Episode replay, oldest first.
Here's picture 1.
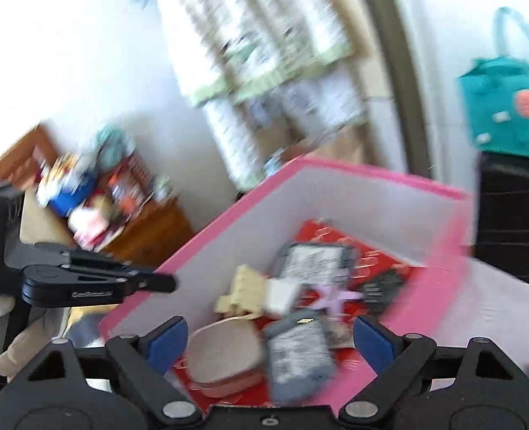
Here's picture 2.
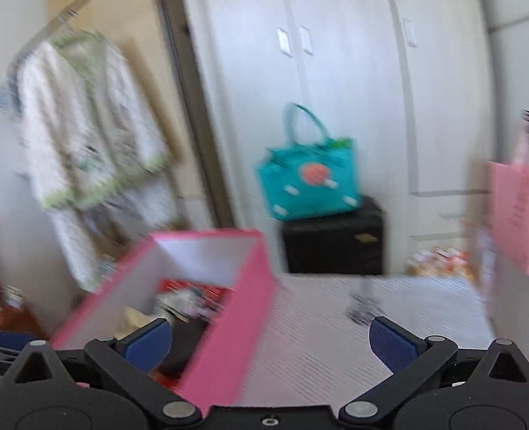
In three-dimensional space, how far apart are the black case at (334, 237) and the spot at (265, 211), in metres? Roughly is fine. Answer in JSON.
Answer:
{"result_m": 0.35}
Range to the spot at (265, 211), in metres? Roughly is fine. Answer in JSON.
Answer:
{"result_m": 1.22}
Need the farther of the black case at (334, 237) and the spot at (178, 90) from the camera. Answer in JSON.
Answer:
{"result": "spot at (178, 90)"}
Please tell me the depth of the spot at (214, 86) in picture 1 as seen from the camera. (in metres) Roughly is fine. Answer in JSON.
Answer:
{"result_m": 0.81}
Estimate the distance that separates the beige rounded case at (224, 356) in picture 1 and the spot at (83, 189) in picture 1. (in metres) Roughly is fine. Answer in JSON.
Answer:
{"result_m": 1.08}
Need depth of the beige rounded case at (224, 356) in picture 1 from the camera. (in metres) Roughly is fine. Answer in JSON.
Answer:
{"result_m": 0.25}
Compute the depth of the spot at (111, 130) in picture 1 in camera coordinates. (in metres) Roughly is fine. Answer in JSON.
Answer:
{"result_m": 1.17}
